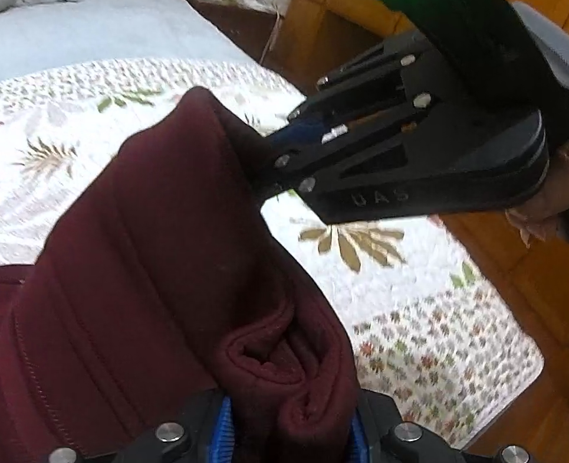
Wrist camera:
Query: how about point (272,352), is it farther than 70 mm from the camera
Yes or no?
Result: yes
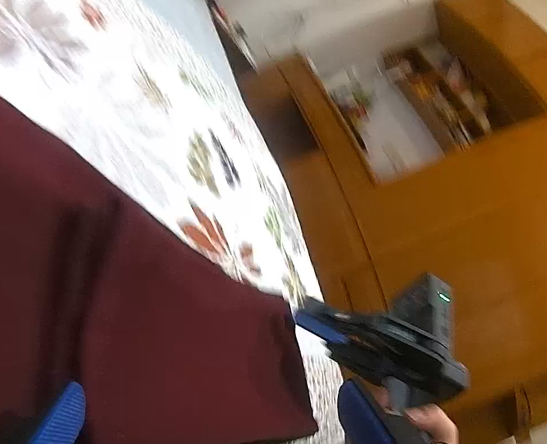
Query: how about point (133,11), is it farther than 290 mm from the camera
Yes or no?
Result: yes
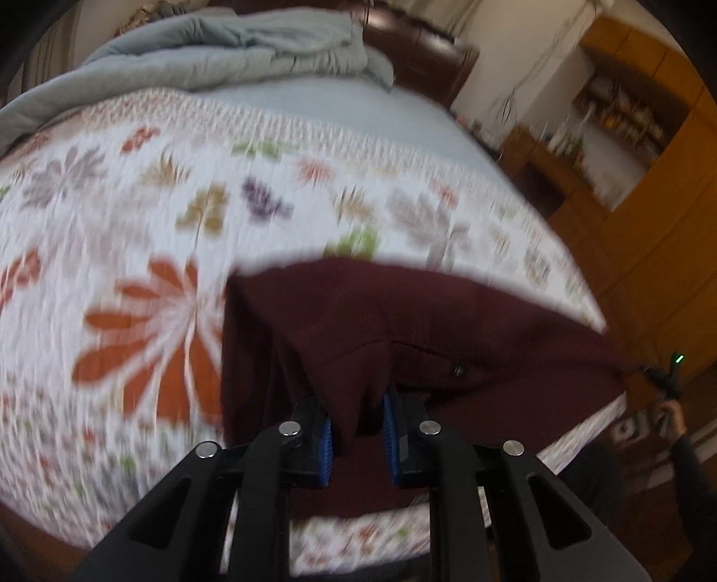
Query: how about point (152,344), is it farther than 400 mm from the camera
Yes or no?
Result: no
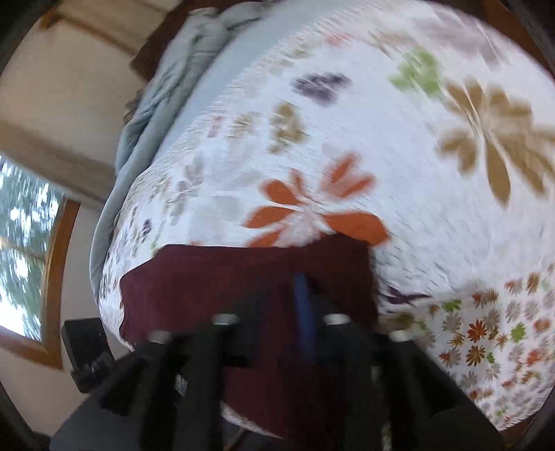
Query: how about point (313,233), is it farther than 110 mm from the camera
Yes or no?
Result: yes
